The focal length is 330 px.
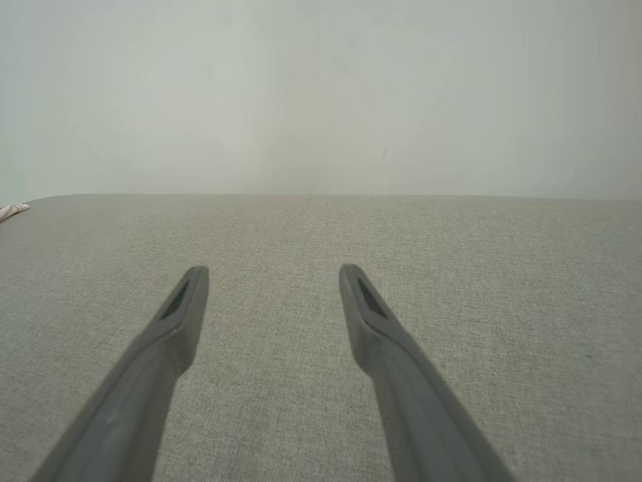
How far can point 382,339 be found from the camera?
3.24 inches

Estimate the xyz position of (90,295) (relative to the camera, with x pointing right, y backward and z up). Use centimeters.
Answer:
(-17.1, -22.7, -4.1)

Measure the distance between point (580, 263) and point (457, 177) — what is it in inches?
10.68

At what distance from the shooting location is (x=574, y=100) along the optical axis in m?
0.401

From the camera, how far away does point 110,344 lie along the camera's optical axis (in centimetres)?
18.9

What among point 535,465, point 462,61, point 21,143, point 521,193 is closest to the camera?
point 535,465

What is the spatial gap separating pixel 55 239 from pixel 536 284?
41.7 centimetres

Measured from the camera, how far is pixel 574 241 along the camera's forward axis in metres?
0.250

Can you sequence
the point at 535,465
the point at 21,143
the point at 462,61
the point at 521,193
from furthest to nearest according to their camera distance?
the point at 21,143, the point at 521,193, the point at 462,61, the point at 535,465

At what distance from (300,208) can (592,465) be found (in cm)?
26.7

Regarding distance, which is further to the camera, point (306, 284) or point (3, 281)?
point (3, 281)

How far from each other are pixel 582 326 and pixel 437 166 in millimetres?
329

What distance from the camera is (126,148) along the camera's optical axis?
569 mm

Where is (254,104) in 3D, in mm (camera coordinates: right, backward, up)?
(-99, -479, 202)

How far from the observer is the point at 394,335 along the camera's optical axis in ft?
0.270

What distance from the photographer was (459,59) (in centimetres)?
40.3

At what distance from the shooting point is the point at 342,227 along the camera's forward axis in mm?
286

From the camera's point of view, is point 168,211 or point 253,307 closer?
point 253,307

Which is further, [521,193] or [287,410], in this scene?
[521,193]

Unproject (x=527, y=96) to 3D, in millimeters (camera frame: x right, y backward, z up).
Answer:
(244, -409, 171)

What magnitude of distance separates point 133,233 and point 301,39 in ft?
1.056

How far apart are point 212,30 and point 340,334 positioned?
454 millimetres

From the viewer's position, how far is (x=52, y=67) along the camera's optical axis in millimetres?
513
